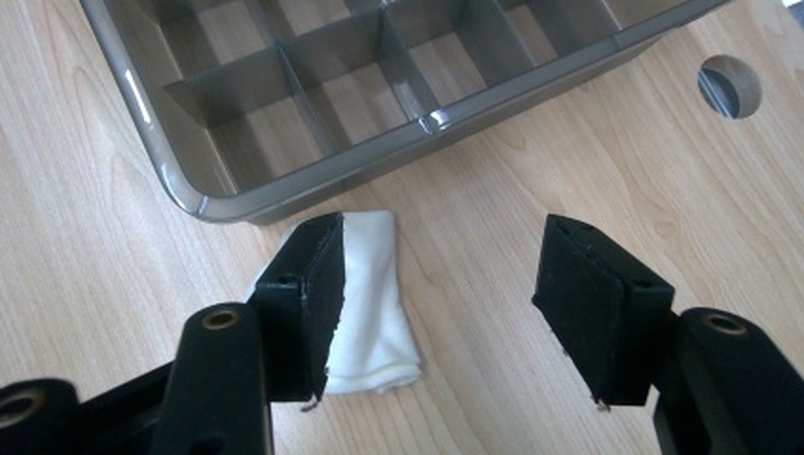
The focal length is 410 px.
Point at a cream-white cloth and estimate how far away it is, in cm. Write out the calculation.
Position in the image: (372, 364)
Opposite edges: (372, 213), (372, 389)
Apparent size = 389 - 213 = 176 px
Real size ~ 8.8 cm
Distance from the camera = focal length * real size / apparent size = 410 * 8.8 / 176 = 20.5 cm
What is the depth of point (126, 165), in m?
0.230
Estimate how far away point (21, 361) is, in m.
0.206
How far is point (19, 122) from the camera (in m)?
0.227
